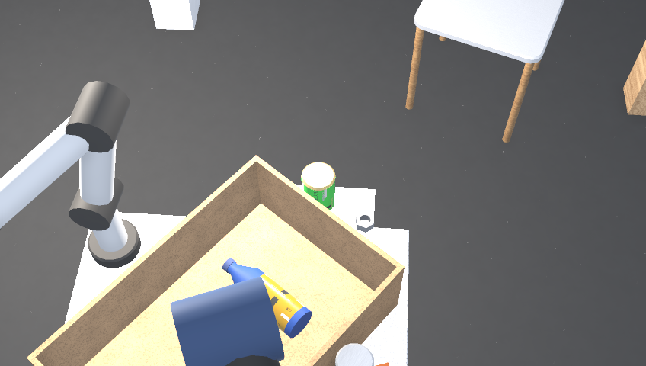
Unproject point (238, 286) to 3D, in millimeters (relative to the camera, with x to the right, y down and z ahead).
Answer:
(-85, 105, 842)

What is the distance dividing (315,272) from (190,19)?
5.901 feet

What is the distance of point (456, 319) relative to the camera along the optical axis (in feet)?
8.730

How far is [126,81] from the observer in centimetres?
320.5

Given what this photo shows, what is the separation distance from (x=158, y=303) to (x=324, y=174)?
44.6 cm

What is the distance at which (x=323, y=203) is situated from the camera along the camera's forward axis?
1.828 meters

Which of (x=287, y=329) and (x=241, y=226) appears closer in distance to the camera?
(x=287, y=329)

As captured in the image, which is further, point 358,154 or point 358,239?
point 358,154

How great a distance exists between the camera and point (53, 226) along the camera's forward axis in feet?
9.340

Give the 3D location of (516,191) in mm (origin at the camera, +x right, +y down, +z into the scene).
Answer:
(682, 31, 2930)

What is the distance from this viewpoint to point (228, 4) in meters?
3.432

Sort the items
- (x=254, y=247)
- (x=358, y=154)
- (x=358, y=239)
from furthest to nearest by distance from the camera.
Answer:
(x=358, y=154)
(x=254, y=247)
(x=358, y=239)

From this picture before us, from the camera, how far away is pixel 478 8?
278.4cm

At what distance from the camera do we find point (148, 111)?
3123 millimetres

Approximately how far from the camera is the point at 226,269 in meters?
1.746

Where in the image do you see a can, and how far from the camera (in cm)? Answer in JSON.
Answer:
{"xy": [320, 183], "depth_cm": 178.7}

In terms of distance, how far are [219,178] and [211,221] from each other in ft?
4.016

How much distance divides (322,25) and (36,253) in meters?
1.424
